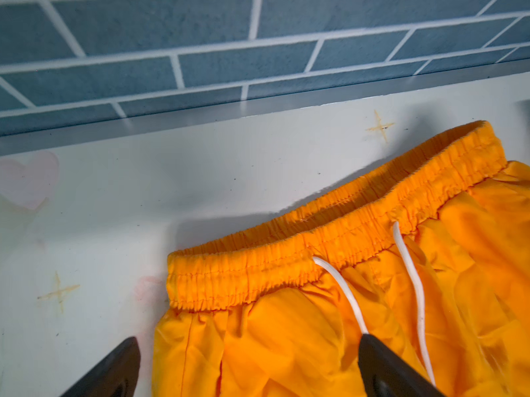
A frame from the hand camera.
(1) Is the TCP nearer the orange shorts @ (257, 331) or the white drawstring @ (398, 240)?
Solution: the orange shorts
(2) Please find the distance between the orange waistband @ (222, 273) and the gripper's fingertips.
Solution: 7.8 centimetres
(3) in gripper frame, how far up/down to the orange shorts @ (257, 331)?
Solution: 6.5 centimetres down
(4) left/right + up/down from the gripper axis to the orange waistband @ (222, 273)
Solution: 1.9 centimetres to the left, then 2.6 centimetres down
